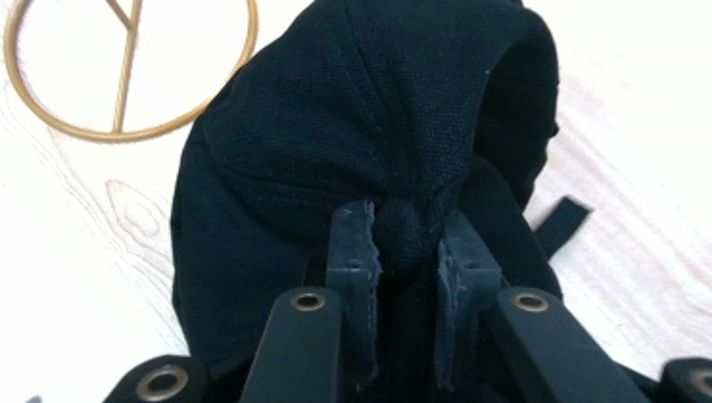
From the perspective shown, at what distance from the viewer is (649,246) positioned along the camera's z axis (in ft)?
0.76

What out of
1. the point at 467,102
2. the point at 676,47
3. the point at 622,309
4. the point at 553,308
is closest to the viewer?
the point at 553,308

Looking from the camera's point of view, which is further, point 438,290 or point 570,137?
point 570,137

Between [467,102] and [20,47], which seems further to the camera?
[20,47]

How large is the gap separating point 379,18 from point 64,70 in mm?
256

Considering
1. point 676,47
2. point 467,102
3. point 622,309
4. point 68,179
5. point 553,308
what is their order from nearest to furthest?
point 553,308 < point 467,102 < point 622,309 < point 68,179 < point 676,47

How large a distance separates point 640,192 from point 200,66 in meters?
0.28

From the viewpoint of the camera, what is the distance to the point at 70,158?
24.7cm

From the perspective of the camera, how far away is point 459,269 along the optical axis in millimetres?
74

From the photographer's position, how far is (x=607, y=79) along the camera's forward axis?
26.2 cm

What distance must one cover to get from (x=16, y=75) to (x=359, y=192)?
273 millimetres

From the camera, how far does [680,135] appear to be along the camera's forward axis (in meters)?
0.25

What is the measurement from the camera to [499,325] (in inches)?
2.58

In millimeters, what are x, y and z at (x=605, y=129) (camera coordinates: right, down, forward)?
(152, -44, 253)

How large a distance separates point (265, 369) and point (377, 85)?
0.06 m

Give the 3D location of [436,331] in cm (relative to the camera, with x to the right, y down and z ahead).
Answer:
(1.7, 2.7, 8.5)

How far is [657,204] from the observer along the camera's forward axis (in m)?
0.24

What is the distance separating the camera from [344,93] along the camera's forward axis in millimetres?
97

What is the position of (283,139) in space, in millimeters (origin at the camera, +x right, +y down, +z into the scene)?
(-19, -16, 108)

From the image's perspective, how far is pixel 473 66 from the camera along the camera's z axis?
9.1cm

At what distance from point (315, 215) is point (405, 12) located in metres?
0.06

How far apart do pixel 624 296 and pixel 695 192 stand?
3.10 inches

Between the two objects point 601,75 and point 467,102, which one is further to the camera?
point 601,75
